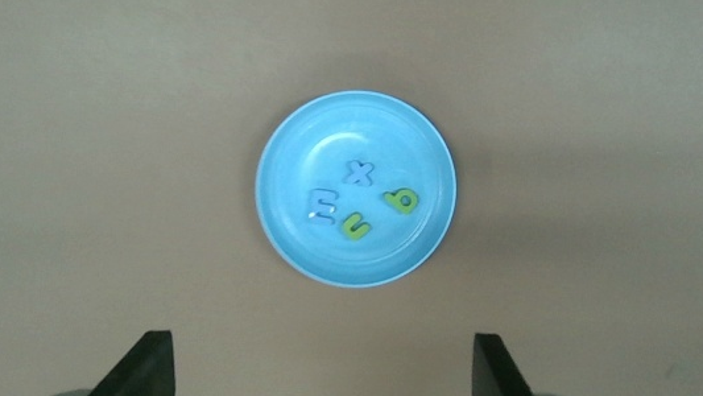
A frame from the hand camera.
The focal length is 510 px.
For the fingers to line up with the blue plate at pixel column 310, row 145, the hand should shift 3.6 centimeters to the left.
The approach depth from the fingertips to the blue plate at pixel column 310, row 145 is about 36.8 centimeters.
